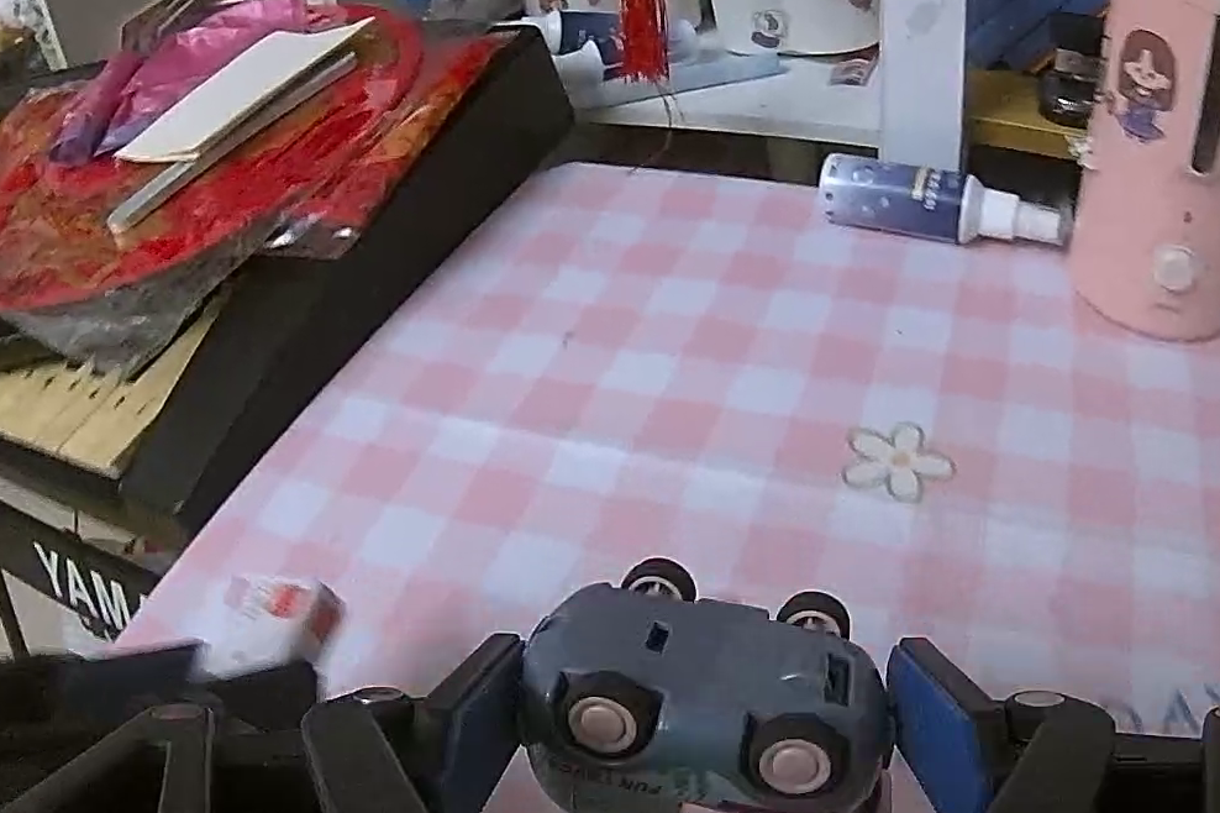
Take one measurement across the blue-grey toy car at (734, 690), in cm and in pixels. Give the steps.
Actual size ≈ 4.9 cm
Edges: (521, 718), (878, 672)
Size in the image = √((878 - 521)² + (718 - 672)²) = 360 px
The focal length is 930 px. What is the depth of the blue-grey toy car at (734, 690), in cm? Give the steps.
Depth = focal length × actual size / size in the image = 930 × 4.9 / 360 = 12.7 cm
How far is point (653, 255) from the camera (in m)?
0.431
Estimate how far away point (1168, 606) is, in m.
0.266
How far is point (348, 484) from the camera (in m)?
0.336
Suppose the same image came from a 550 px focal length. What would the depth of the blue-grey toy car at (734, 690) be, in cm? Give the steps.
Depth = focal length × actual size / size in the image = 550 × 4.9 / 360 = 7.5 cm
